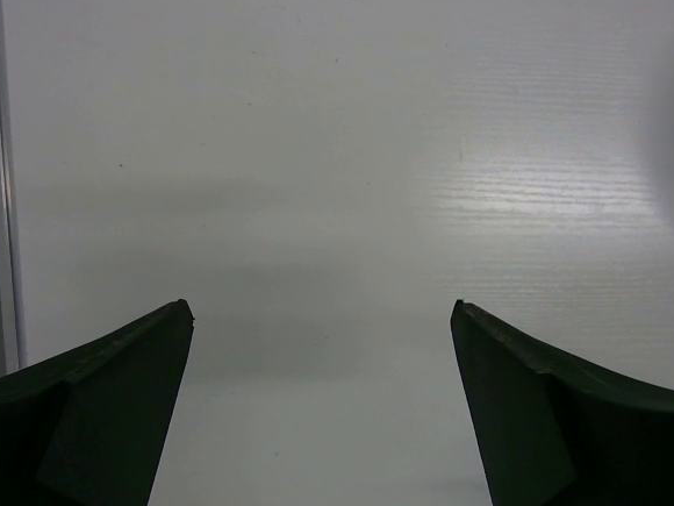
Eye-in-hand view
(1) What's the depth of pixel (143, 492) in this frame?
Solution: Roughly 11.4 centimeters from the viewpoint.
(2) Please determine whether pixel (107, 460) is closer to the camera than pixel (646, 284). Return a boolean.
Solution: true
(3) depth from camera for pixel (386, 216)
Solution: I'd say 28.1 centimeters.
